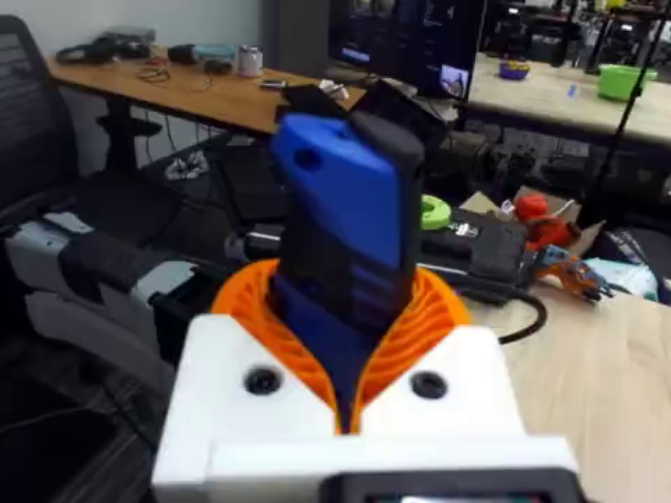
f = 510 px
[request] Taking 20 inches as the threshold, is pixel (544, 213) beyond it from the camera?
a. Yes
b. No
[reply] a. Yes
[request] Let me check the distance from pixel (580, 467) to pixel (225, 95).
a. 89.0 inches
b. 56.3 inches
c. 35.6 inches
d. 140.7 inches
[reply] b. 56.3 inches
[request] distance camera pixel (622, 475)
a. 21.3 inches
b. 11.6 inches
[reply] a. 21.3 inches
[request] In three-dimensional space, how far apart are pixel (544, 213) and pixel (482, 56)?
a. 72.2 inches
b. 36.5 inches
[reply] a. 72.2 inches
[request] I'm wondering how far pixel (633, 405) is from pixel (94, 220).
a. 53.3 inches
b. 96.8 inches
c. 29.3 inches
[reply] a. 53.3 inches
[request] Hey, which is nearer the camera, pixel (482, 56) or pixel (94, 220)?
a. pixel (94, 220)
b. pixel (482, 56)
[reply] a. pixel (94, 220)
